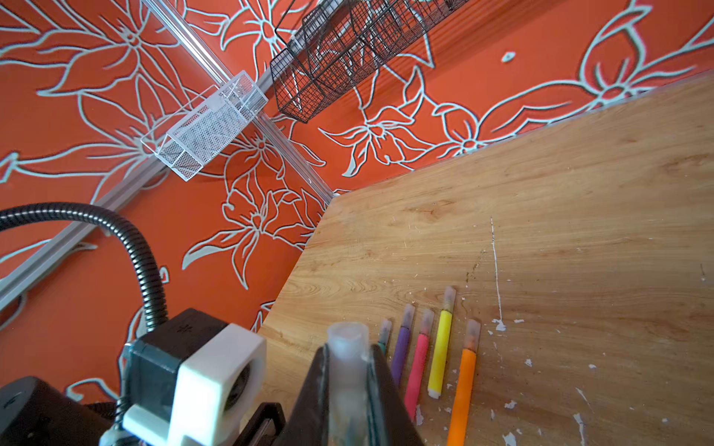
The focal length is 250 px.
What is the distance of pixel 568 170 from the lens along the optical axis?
1.236 ft

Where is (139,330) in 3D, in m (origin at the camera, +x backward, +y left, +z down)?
(-0.530, 0.443, 0.228)

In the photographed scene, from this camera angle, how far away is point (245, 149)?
754mm

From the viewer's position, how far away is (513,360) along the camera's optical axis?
0.901 ft

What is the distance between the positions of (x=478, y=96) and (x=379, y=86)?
21.0 centimetres

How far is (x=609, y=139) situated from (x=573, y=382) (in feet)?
1.084

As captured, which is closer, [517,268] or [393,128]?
[517,268]

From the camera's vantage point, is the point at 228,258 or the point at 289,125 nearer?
the point at 228,258

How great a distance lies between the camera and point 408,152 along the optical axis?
0.667 m

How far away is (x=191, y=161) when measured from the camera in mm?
532

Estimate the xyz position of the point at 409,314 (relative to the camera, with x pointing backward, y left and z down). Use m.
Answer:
(-0.387, -0.094, 0.143)

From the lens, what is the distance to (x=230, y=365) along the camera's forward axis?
3.95 inches

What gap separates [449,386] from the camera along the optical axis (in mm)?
298

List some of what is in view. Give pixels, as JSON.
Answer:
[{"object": "clear cap", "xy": [347, 337]}]

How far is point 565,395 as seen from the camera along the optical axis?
23.3 centimetres

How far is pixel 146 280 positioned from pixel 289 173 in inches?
28.75

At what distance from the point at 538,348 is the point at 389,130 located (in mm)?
516

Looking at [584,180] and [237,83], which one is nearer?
[584,180]
